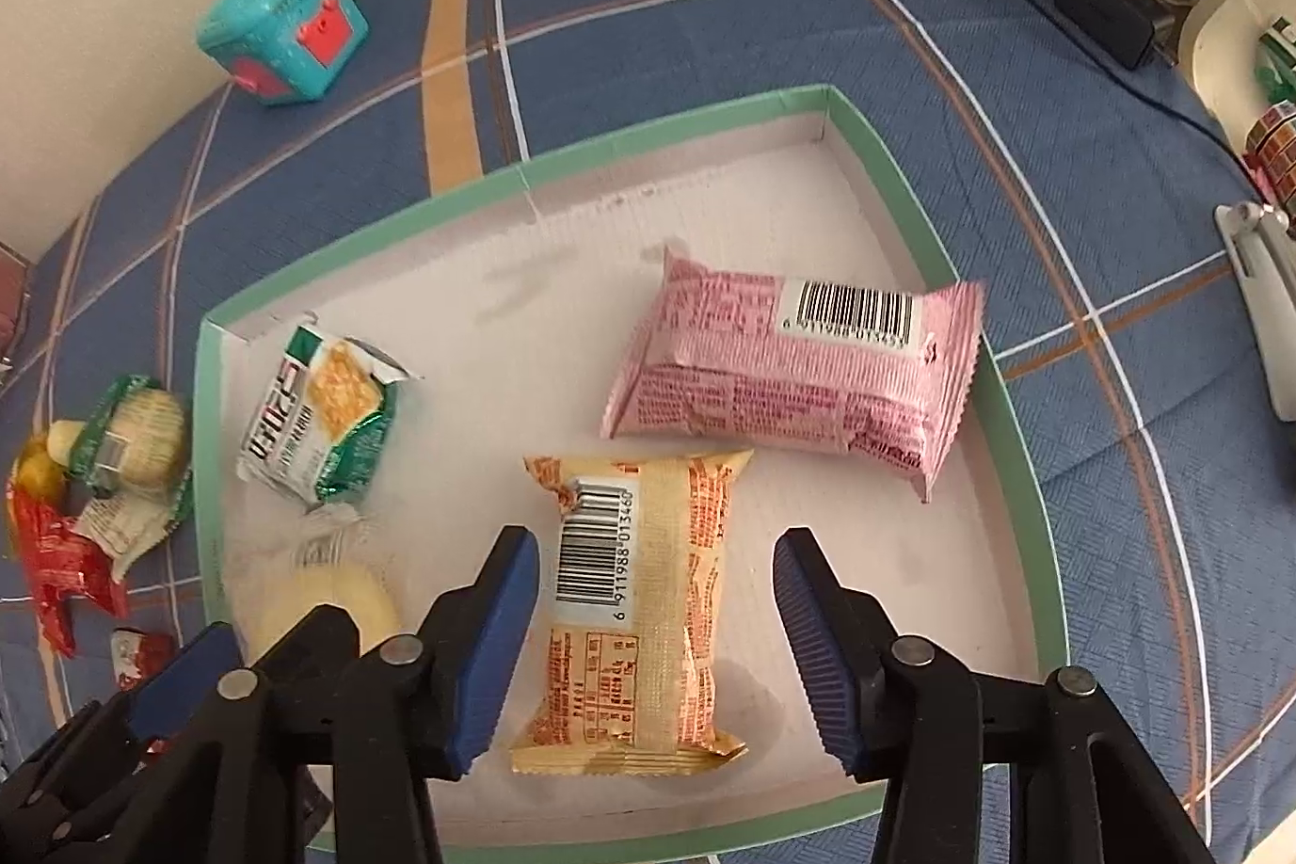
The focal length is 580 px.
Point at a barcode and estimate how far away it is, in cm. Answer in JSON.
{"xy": [600, 520], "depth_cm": 14.6}
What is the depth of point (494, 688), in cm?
8.2
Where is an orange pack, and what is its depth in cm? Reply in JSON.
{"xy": [637, 584], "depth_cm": 13.9}
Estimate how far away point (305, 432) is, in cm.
18.4
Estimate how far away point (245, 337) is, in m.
0.230
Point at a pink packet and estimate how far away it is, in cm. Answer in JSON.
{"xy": [742, 355], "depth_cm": 15.6}
